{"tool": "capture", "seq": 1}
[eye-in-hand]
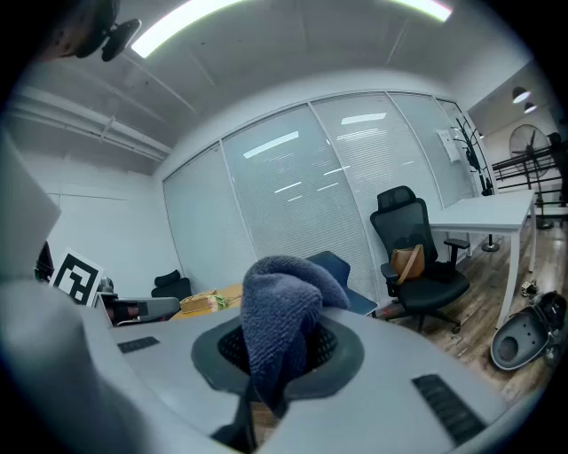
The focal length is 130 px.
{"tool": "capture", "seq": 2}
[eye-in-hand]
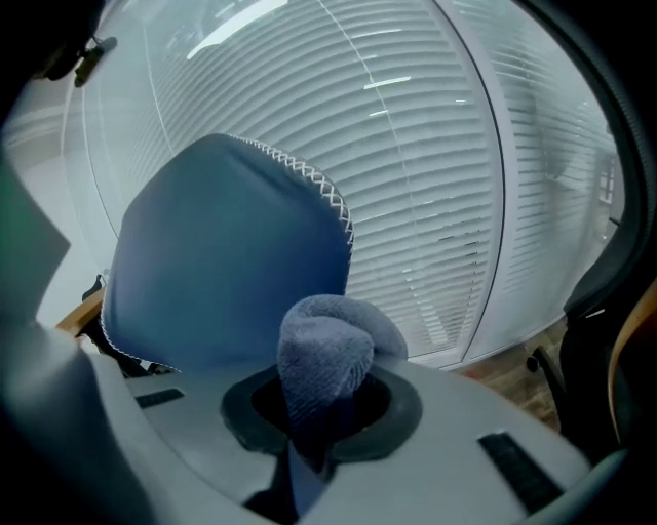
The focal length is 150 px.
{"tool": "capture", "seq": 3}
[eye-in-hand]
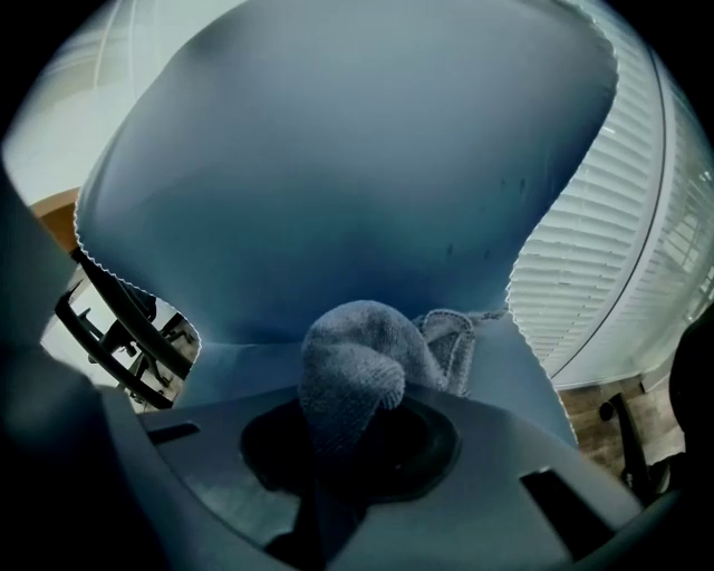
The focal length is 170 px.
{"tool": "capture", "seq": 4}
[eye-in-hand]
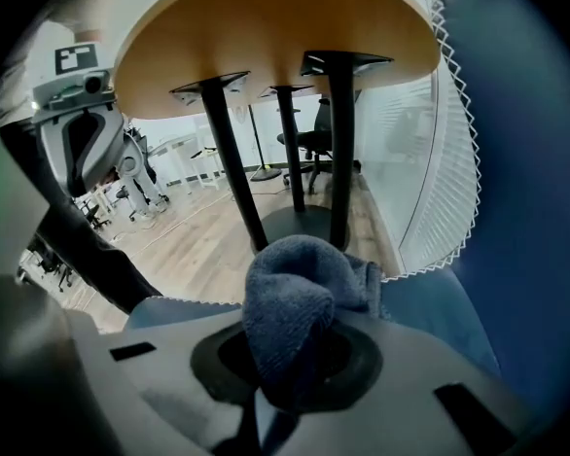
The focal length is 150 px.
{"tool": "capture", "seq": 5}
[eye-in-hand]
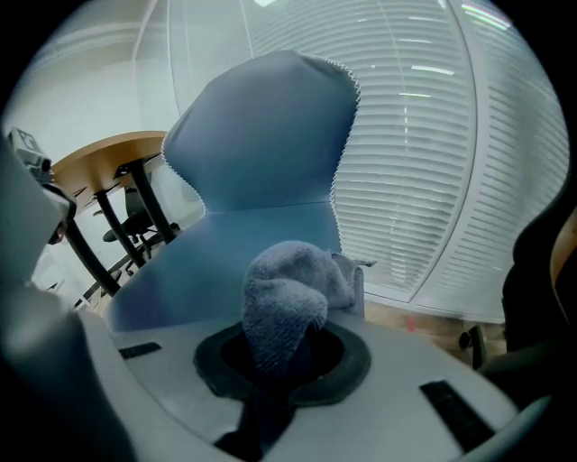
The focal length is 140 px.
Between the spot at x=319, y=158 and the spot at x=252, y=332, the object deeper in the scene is the spot at x=319, y=158.
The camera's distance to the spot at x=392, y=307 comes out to 43.3 cm.
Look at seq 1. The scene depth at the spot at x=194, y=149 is 131.7 cm.
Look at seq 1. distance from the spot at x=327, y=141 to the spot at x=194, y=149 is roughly 154.1 cm
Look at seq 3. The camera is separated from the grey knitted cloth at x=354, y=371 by 7.3 cm.
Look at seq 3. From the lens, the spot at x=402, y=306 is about 11.9 cm away.
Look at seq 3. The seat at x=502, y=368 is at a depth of 8.9 cm.
